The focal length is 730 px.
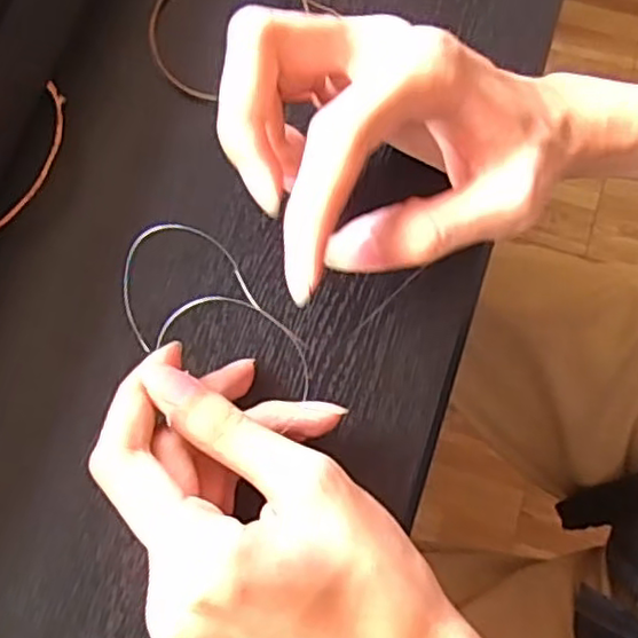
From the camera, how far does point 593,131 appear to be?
0.272m

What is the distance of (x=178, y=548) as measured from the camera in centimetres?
20.6

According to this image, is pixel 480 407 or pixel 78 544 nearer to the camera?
pixel 78 544

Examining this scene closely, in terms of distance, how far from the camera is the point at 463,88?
0.228m

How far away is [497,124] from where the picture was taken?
239 millimetres

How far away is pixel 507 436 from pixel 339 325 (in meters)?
0.264

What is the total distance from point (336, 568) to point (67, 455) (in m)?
0.114

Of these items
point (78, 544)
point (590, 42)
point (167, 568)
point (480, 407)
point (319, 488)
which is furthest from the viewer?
point (590, 42)

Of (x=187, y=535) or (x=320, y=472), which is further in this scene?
(x=320, y=472)

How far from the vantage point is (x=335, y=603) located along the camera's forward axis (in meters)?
0.217

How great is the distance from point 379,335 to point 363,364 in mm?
14

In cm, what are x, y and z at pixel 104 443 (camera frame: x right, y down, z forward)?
(-6.6, 3.8, 22.3)

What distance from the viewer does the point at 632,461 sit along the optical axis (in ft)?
1.579

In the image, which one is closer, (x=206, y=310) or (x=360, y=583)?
(x=360, y=583)

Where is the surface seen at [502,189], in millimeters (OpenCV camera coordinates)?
(58, -41, 234)

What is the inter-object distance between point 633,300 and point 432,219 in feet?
0.962

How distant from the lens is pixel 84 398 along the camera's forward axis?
27.3 centimetres

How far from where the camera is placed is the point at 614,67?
1131 millimetres

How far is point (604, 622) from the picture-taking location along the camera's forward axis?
44.1 cm

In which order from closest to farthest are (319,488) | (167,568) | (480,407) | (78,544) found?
(167,568)
(319,488)
(78,544)
(480,407)

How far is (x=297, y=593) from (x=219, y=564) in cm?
2.5

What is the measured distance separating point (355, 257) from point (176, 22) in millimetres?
151

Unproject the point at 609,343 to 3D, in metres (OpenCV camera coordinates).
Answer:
(0.178, 0.015, 0.455)
